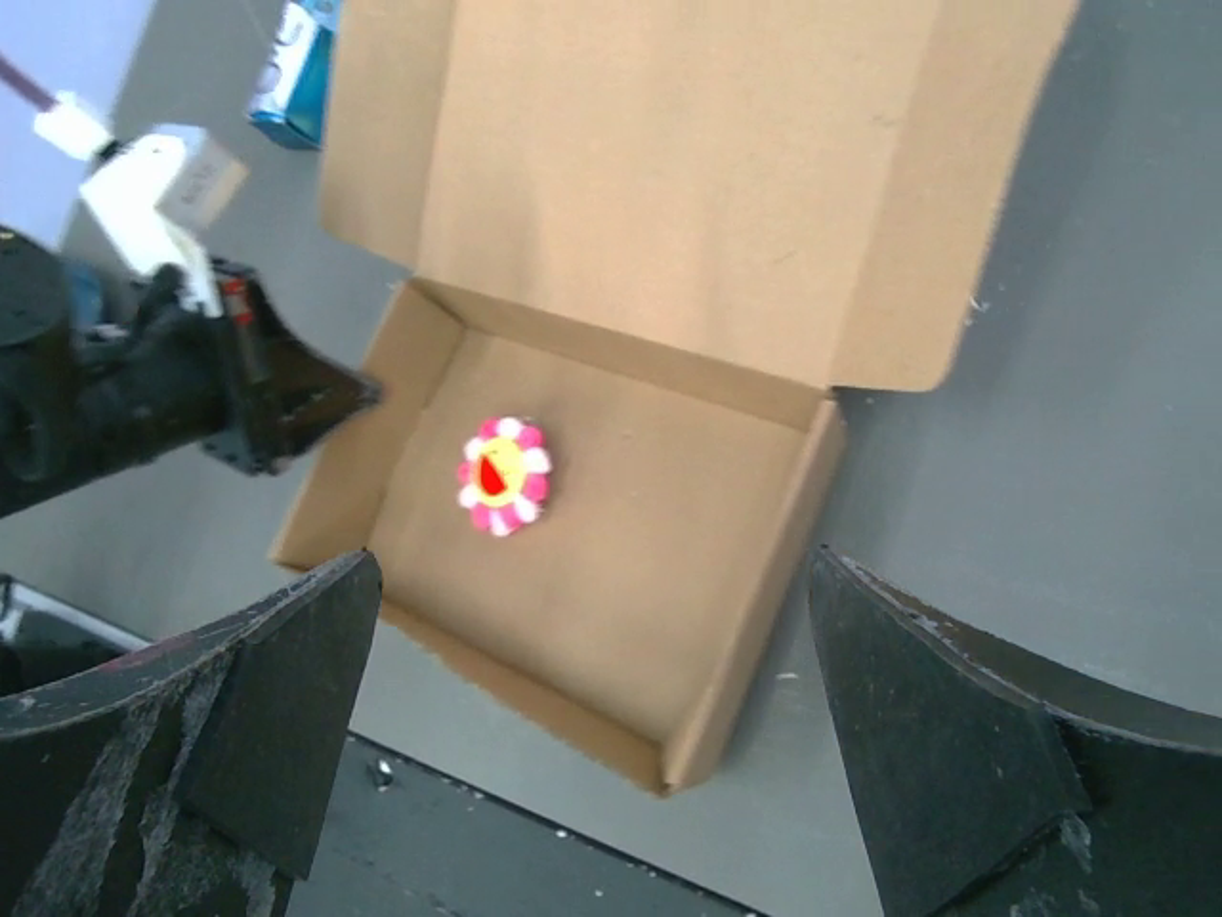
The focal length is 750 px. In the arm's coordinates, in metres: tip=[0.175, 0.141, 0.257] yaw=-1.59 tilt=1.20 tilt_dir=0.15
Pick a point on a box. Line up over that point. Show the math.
Box: pixel (676, 218)
Going straight down, the gripper lands at: (791, 640)
Gap right in the picture ≈ -0.027 m
Gap up in the picture ≈ 0.190 m
Picture right, in the arm's axes = (cos(yaw), sin(yaw)) = (cos(-1.59), sin(-1.59)) = (-0.019, -1.000)
Picture up, in the arm's axes = (-sin(yaw), cos(yaw)) = (1.000, -0.019)
Move = gap right · picture right + gap up · picture up = -0.027 · (-0.019, -1.000) + 0.190 · (1.000, -0.019) = (0.191, 0.023) m
Target = tip + move = (0.175, 0.141) + (0.191, 0.023) = (0.366, 0.164) m
Distance to move = √(0.191² + 0.023²) = 0.192 m
Lined up before moving (within 0.02 m)? 0.192 ≥ 0.02, so no
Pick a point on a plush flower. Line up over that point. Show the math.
Plush flower: pixel (503, 476)
Going straight down, the gripper lands at: (791, 640)
Gap right in the picture ≈ -0.152 m
Gap up in the picture ≈ 0.093 m
Picture right, in the arm's axes = (cos(yaw), sin(yaw)) = (cos(-1.59), sin(-1.59)) = (-0.019, -1.000)
Picture up, in the arm's axes = (-sin(yaw), cos(yaw)) = (1.000, -0.019)
Move = gap right · picture right + gap up · picture up = -0.152 · (-0.019, -1.000) + 0.093 · (1.000, -0.019) = (0.096, 0.150) m
Target = tip + move = (0.175, 0.141) + (0.096, 0.150) = (0.271, 0.291) m
Distance to move = √(0.096² + 0.150²) = 0.178 m
Lined up before moving (within 0.02 m)? 0.178 ≥ 0.02, so no
